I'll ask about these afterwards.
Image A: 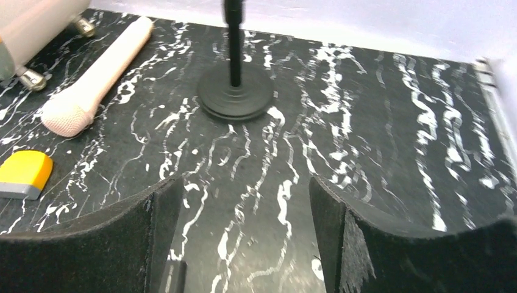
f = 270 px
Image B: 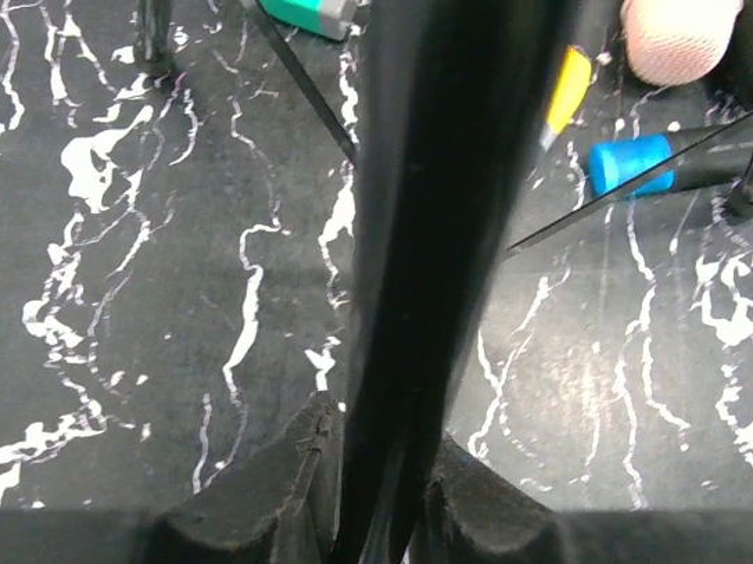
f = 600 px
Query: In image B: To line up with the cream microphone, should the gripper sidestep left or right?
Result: right
